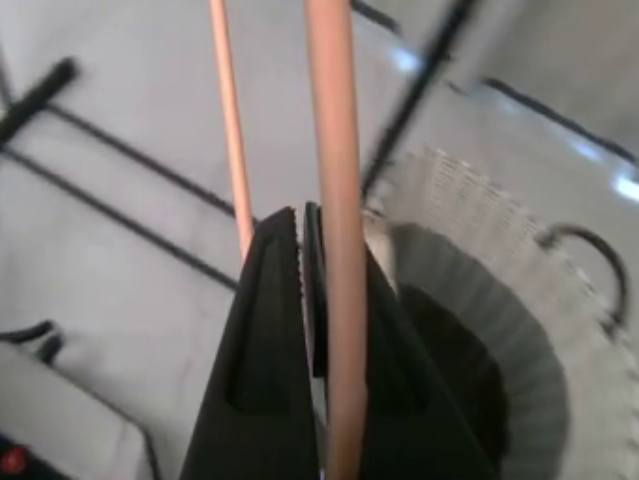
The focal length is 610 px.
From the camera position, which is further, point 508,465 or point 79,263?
point 79,263

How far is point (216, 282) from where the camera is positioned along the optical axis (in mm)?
1172

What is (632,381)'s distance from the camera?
0.746 m

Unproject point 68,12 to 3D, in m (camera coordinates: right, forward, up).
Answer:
(-0.602, 1.395, 0.547)

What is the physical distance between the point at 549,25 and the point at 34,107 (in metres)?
1.137

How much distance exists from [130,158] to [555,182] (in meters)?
0.982

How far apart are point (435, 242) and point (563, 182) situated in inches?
25.87

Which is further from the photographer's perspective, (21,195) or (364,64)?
(364,64)

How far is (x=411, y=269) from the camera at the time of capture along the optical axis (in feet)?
3.480

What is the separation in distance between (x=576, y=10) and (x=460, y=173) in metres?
0.709

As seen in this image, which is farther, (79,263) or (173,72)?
(173,72)

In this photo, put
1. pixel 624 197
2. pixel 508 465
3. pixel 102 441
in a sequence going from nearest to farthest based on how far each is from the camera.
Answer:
pixel 102 441 < pixel 508 465 < pixel 624 197

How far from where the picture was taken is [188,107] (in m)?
1.347

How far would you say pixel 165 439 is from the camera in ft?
3.341

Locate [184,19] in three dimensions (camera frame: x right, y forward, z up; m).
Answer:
(-0.334, 1.467, 0.542)

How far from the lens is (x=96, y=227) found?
1.162m

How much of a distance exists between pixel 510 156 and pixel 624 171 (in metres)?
0.289

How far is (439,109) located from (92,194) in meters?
0.849

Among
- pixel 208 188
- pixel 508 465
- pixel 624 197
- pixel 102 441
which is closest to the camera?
pixel 102 441

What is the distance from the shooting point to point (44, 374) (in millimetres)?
766

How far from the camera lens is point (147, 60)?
54.41 inches

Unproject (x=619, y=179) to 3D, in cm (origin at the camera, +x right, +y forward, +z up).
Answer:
(71.2, 154.0, 14.6)

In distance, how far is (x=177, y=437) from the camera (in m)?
1.022
